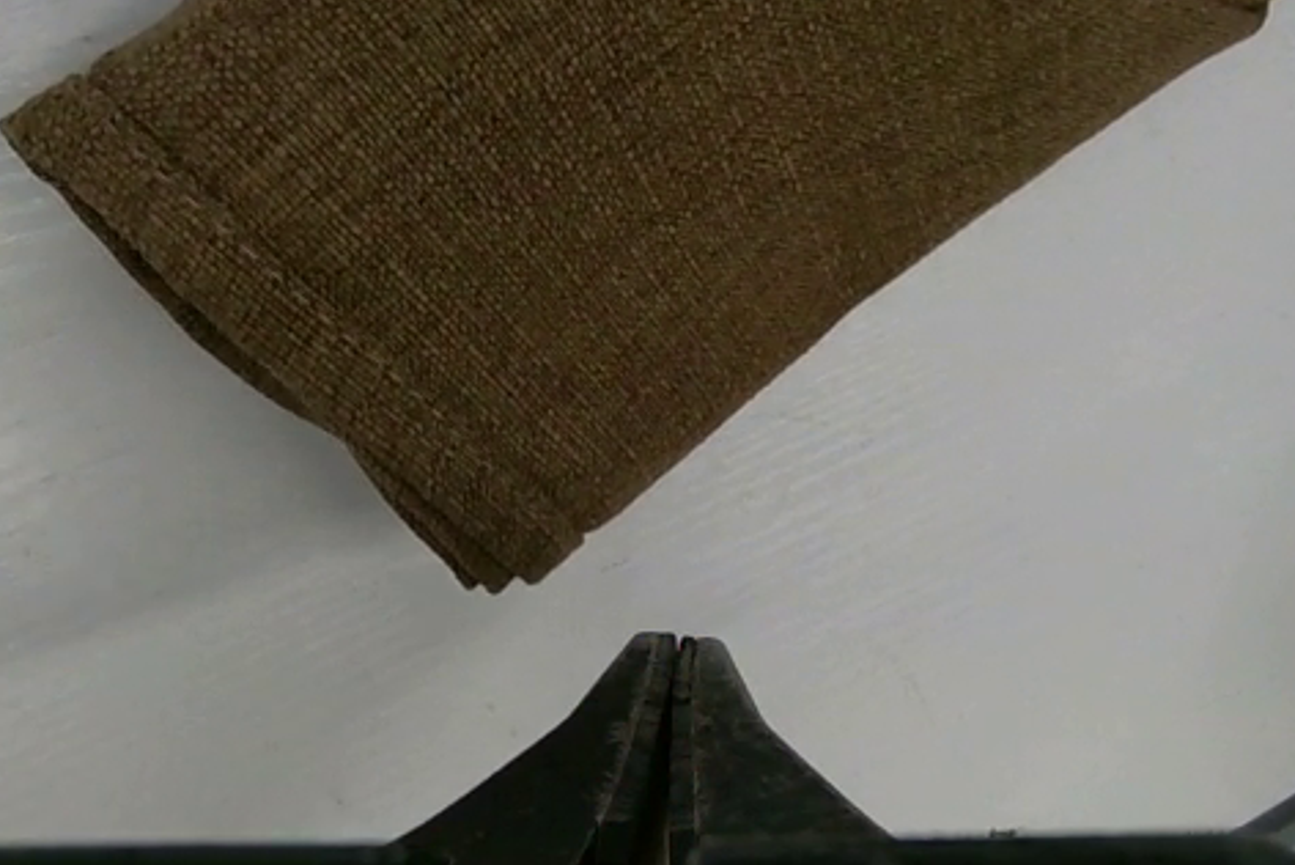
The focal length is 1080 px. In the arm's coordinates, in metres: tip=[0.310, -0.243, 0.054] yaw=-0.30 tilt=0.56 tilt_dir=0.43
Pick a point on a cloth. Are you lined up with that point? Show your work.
Cloth: pixel (511, 160)
Spot straight below the gripper: (578, 518)
Error right in the picture ≈ -0.013 m
Error up in the picture ≈ 0.065 m
Picture right, in the arm's axes = (cos(yaw), sin(yaw)) = (cos(-0.30), sin(-0.30)) = (0.955, -0.296)
Picture up, in the arm's axes = (-sin(yaw), cos(yaw)) = (0.296, 0.955)
Move = error right × picture right + error up × picture up = -0.013 × (0.955, -0.296) + 0.065 × (0.296, 0.955) = (0.007, 0.066) m
New position = tip + move = (0.310, -0.243) + (0.007, 0.066) = (0.317, -0.177) m
Distance to move = √(0.007² + 0.066²) = 0.066 m
Lined up (within 0.02 m)? 0.066 ≥ 0.02, so no
